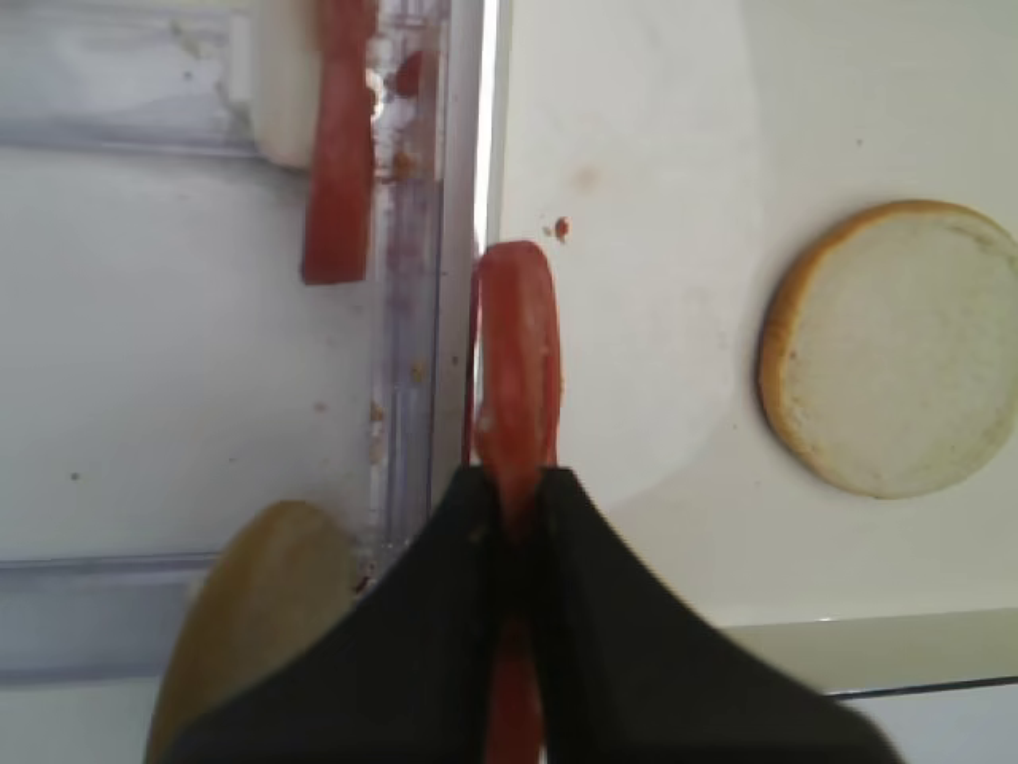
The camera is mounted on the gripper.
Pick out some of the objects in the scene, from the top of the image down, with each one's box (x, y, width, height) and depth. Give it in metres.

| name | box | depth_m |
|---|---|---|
| white cutting board | [495, 0, 523, 626] | 0.216 |
| clear plastic tray | [0, 0, 482, 686] | 0.203 |
| bread bun | [759, 201, 259, 297] | 0.224 |
| bread bun | [145, 501, 211, 263] | 0.158 |

